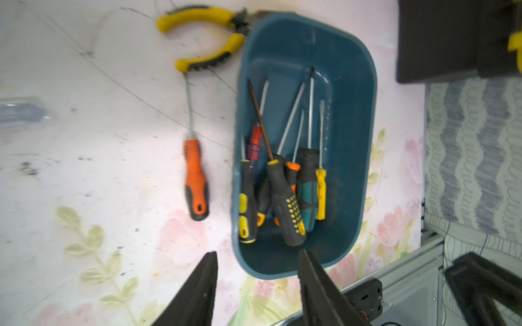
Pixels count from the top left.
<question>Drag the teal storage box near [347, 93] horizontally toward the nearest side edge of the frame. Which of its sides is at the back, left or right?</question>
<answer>left</answer>
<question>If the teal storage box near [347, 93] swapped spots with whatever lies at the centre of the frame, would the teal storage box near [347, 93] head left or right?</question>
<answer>left</answer>
